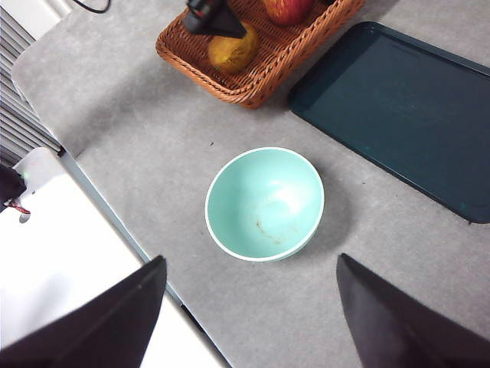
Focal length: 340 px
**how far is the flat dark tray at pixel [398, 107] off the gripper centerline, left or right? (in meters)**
0.17 meters to the right

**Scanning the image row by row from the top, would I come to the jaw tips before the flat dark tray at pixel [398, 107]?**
no

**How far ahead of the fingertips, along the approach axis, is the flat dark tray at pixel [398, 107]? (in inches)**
12 inches

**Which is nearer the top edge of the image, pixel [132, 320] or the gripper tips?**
the gripper tips

